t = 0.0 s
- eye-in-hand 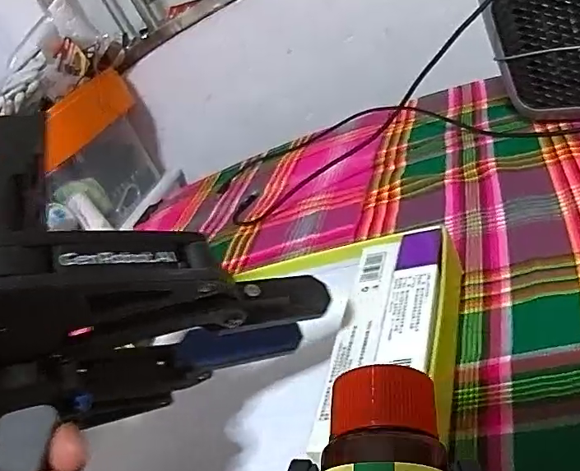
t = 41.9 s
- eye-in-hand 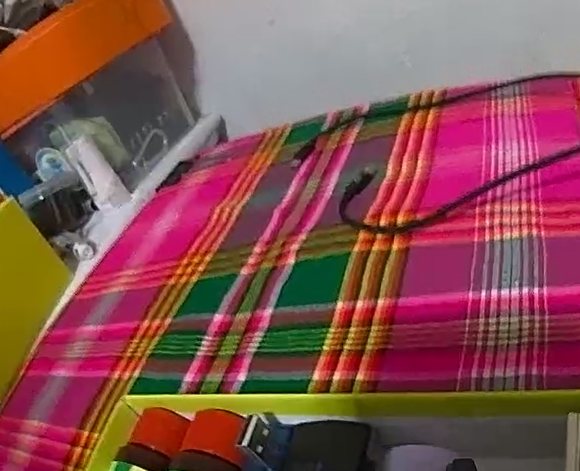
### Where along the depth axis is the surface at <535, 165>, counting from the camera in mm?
Roughly 223 mm

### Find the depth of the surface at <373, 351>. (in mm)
Roughly 203 mm

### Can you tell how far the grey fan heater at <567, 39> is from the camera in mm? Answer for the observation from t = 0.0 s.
Roughly 314 mm

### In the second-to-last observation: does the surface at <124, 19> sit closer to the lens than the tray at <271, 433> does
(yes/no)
No

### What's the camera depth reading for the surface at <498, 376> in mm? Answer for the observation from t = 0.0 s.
Roughly 203 mm

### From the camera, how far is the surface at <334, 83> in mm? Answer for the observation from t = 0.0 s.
Roughly 751 mm

